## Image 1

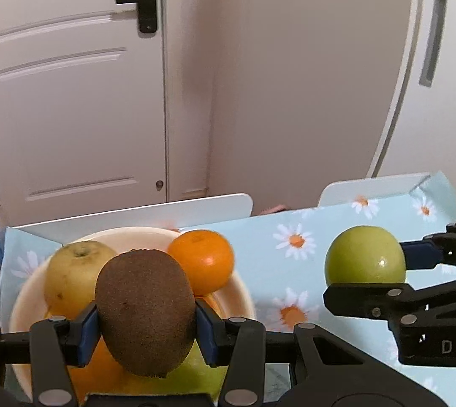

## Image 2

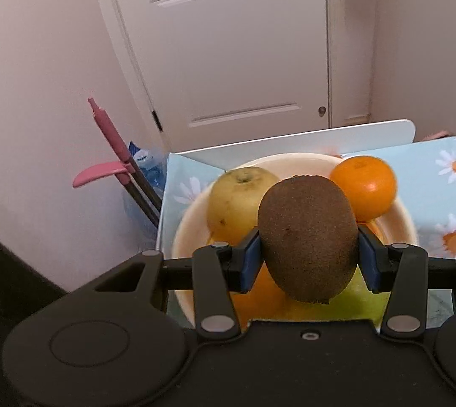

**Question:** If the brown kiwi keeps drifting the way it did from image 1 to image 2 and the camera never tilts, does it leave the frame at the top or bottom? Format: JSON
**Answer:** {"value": "top"}

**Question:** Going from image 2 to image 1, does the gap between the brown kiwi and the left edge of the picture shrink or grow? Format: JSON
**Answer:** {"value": "shrink"}

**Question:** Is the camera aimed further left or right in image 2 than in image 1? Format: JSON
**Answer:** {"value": "left"}

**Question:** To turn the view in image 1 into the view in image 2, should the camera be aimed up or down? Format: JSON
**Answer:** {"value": "down"}

